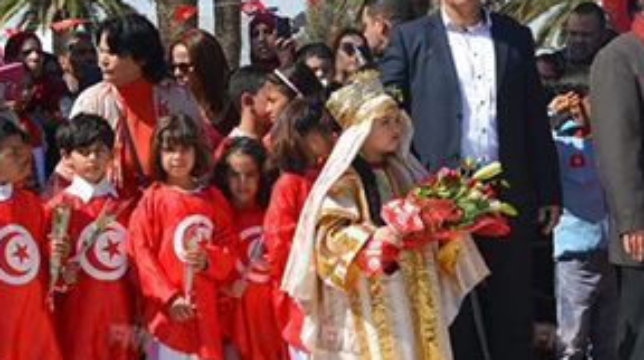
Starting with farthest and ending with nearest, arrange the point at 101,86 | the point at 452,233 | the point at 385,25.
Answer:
the point at 385,25 > the point at 101,86 > the point at 452,233

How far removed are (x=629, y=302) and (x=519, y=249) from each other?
0.53 m

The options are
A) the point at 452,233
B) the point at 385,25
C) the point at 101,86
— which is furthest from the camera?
the point at 385,25

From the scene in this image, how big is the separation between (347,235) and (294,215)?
502 millimetres

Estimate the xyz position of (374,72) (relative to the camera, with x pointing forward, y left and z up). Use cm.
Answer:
(732, -23, 46)

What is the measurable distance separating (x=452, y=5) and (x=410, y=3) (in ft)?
11.3

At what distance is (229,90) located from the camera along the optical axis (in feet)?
28.2

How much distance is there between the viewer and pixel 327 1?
122 feet

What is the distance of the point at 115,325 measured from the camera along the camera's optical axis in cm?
737

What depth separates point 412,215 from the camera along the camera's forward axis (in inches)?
268

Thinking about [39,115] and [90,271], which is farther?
[39,115]

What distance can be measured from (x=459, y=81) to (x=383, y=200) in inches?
26.9

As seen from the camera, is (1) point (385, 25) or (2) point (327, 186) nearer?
(2) point (327, 186)

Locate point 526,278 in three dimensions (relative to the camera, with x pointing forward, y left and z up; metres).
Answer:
(7.51, -0.90, -0.43)

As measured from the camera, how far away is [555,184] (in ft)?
24.8

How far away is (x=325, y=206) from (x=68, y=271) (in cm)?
111

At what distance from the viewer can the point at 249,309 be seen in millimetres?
7649

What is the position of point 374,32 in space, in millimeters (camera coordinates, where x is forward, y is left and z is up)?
(10173, -313, 879)

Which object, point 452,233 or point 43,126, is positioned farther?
point 43,126

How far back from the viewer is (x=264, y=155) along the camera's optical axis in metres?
7.82

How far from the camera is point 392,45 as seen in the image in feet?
25.3

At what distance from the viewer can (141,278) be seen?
24.2 ft

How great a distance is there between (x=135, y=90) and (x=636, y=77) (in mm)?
2341
